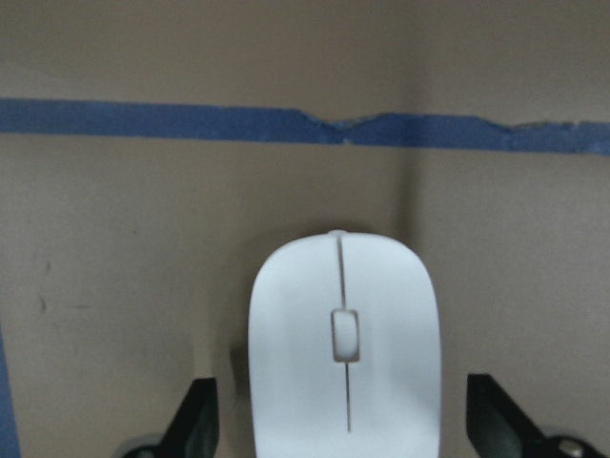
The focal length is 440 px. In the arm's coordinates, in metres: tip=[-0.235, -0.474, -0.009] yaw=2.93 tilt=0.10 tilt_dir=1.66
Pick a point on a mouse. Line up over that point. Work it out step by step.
Mouse: pixel (344, 334)
Going straight down, the gripper lands at: (339, 388)
Gap right in the picture: about -0.001 m
Gap up in the picture: about 0.034 m
Picture right, in the arm's axes = (cos(yaw), sin(yaw)) = (cos(2.93), sin(2.93)) = (-0.978, 0.210)
Picture up, in the arm's axes = (-sin(yaw), cos(yaw)) = (-0.210, -0.978)
Move = gap right * picture right + gap up * picture up = -0.001 * (-0.978, 0.210) + 0.034 * (-0.210, -0.978) = (-0.006, -0.033) m
Goal = tip + move = (-0.235, -0.474) + (-0.006, -0.033) = (-0.241, -0.507) m
Length of the move = sqrt((-0.006)^2 + (-0.033)^2) = 0.034 m
Lined up before moving (within 0.02 m)? 0.034 >= 0.02, so no
